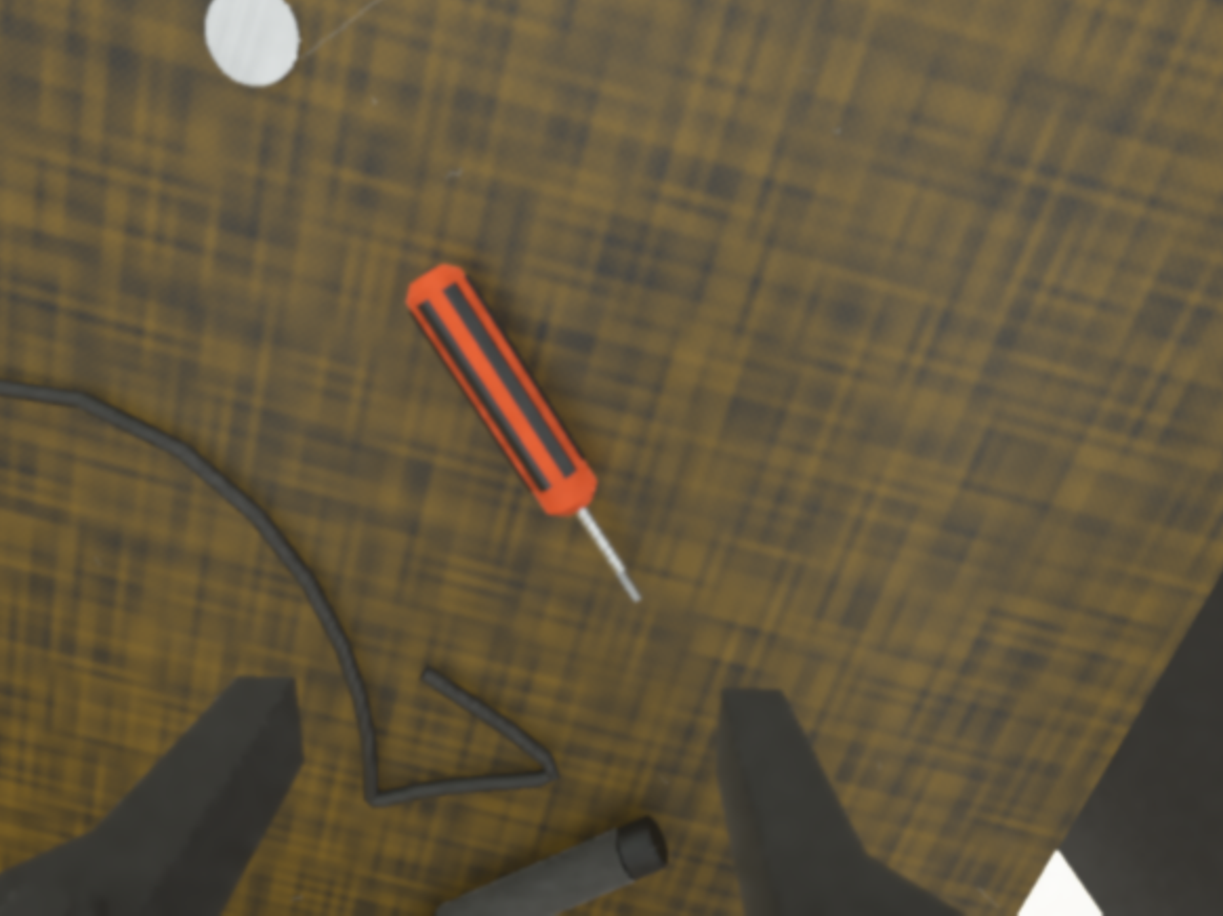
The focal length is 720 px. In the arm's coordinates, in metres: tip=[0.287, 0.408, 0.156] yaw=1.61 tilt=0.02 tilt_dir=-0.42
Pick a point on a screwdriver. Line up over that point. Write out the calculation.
Screwdriver: at (509, 400)
Going straight down, the gripper lands at: (561, 447)
Offset right in the image ≈ -0.013 m
Offset up in the image ≈ 0.013 m
Image right, in the arm's axes = (cos(yaw), sin(yaw)) = (cos(1.61), sin(1.61)) = (-0.039, 0.999)
Image up, in the arm's axes = (-sin(yaw), cos(yaw)) = (-0.999, -0.039)
Move = offset right × image right + offset up × image up = -0.013 × (-0.039, 0.999) + 0.013 × (-0.999, -0.039) = (-0.012, -0.013) m
New position = tip + move = (0.287, 0.408) + (-0.012, -0.013) = (0.275, 0.395) m
Distance to move = √((-0.012)² + (-0.013)²) = 0.018 m
Lined up already (within 0.02 m)? 0.018 < 0.02, so yes
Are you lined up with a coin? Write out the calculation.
Coin: at (253, 34)
Going straight down, the gripper lands at: (561, 447)
Offset right in the image ≈ -0.072 m
Offset up in the image ≈ 0.095 m
Image right, in the arm's axes = (cos(yaw), sin(yaw)) = (cos(1.61), sin(1.61)) = (-0.039, 0.999)
Image up, in the arm's axes = (-sin(yaw), cos(yaw)) = (-0.999, -0.039)
Move = offset right × image right + offset up × image up = -0.072 × (-0.039, 0.999) + 0.095 × (-0.999, -0.039) = (-0.092, -0.076) m
New position = tip + move = (0.287, 0.408) + (-0.092, -0.076) = (0.195, 0.332) m
Distance to move = √((-0.092)² + (-0.076)²) = 0.119 m
Lined up (within 0.02 m)? 0.119 ≥ 0.02, so no
